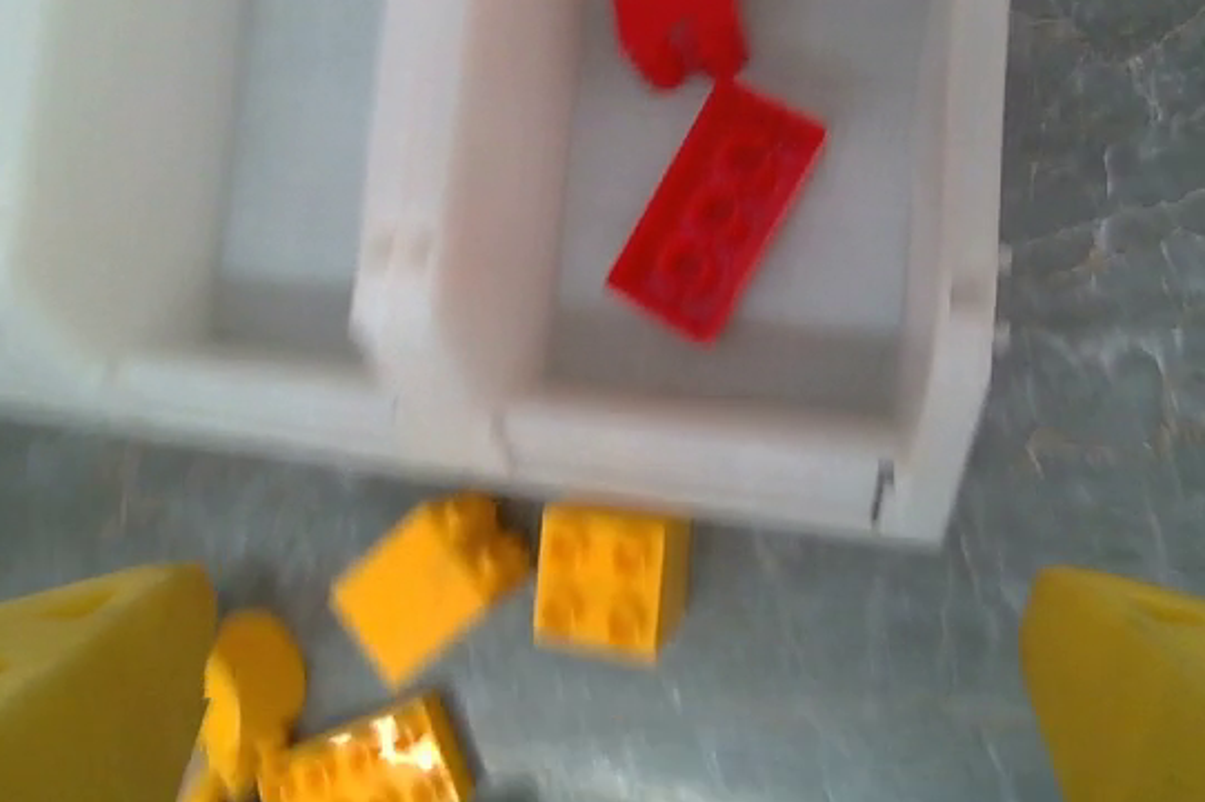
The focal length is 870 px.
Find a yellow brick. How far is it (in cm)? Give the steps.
Position in the image: (612, 589)
Opposite edges: (605, 651), (619, 512)
Apparent size = √((619 - 605)² + (651 - 512)²) = 140 px
Real size ≈ 3.4 cm
Distance = focal length · real size / apparent size = 870 · 3.4 / 140 = 21.1 cm
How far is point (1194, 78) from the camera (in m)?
0.222
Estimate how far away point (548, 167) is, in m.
0.243
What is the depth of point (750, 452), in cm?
20.0
